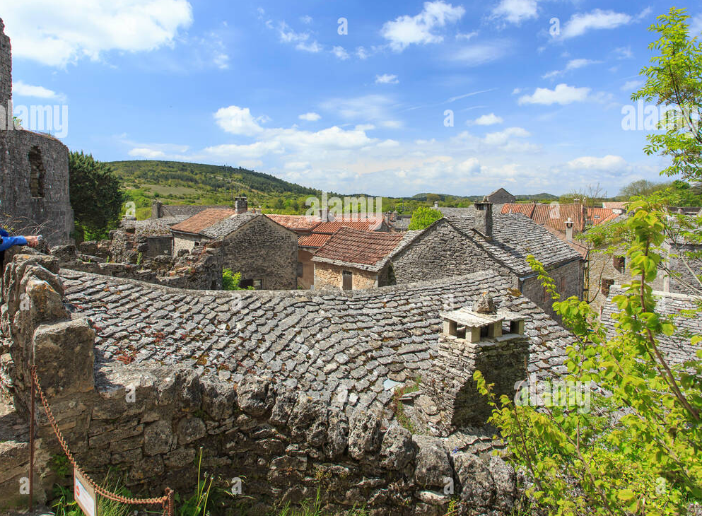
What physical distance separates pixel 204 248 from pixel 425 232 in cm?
846

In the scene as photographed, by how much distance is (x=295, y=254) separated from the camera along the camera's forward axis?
81.1ft

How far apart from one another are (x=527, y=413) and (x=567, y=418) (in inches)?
33.2

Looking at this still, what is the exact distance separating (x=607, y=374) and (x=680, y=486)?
76.5 inches

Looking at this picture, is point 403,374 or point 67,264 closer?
point 403,374

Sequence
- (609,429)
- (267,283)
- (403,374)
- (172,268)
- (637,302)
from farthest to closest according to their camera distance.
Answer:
(267,283) → (172,268) → (403,374) → (609,429) → (637,302)

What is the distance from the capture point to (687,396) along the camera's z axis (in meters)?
3.48

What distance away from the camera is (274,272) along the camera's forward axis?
23698mm

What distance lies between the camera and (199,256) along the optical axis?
12.2 m

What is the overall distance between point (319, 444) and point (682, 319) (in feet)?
41.9

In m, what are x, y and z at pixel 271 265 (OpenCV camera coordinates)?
(-4.60, 0.39, 23.56)

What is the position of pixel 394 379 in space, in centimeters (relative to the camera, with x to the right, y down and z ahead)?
(74, 207, 708)

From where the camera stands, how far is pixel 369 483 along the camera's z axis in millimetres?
3542

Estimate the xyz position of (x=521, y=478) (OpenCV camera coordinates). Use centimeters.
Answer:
(161, 209, 398)

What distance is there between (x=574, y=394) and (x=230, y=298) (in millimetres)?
6111

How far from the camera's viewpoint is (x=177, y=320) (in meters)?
7.11

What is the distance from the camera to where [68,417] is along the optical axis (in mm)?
3023

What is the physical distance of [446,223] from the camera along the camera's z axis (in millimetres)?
16145

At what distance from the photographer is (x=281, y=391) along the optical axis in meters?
3.63

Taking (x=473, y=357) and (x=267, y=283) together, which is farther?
(x=267, y=283)

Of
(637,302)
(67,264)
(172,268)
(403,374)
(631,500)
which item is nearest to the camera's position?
(637,302)

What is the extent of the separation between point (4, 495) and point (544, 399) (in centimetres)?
493

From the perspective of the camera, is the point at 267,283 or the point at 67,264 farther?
the point at 267,283
